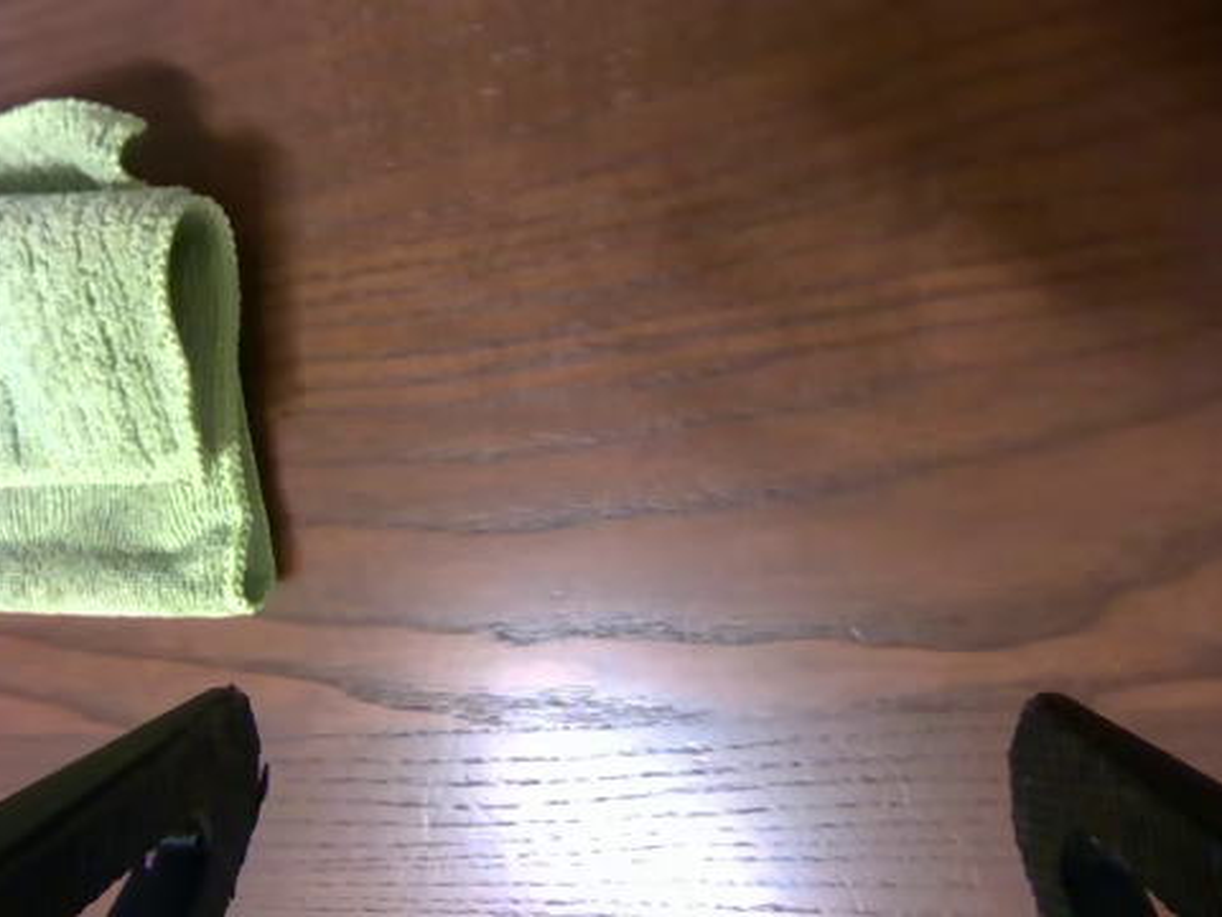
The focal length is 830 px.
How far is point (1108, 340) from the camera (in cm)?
14.7
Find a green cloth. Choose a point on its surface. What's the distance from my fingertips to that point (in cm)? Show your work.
Where the fingertips would meet: pixel (622, 758), depth ≈ 9.5 cm
Green cloth: pixel (39, 475), depth ≈ 19.4 cm
Ahead = object depth - fingertip depth = 19.4 - 9.5 = 9.9 cm
Right of the fingertips ≈ -13.9 cm
Down from the fingertips ≈ -3.0 cm
Straight-line distance = √(ahead² + right² + down²) = √(9.9² + (-13.9)² + (-3.0)²) = 17.3 cm
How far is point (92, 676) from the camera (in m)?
0.212
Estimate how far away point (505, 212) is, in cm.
17.0
